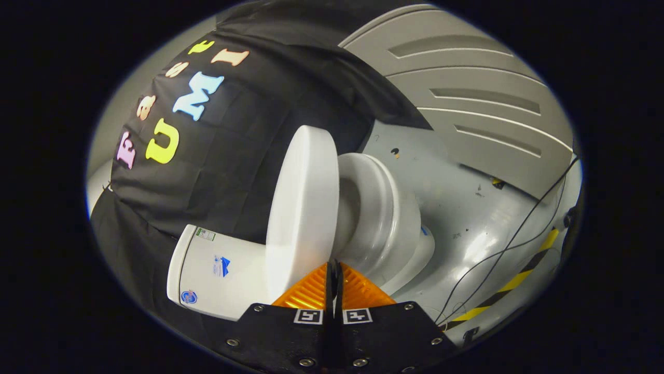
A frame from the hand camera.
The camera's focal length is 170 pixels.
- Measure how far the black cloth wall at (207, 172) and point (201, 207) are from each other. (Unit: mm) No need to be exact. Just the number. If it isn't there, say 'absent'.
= 269
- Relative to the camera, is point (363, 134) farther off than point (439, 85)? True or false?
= True
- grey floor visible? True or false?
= True
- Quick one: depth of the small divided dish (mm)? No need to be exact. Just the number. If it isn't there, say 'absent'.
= absent
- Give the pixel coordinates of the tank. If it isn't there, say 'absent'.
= (215, 272)
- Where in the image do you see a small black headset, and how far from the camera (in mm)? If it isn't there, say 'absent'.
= absent
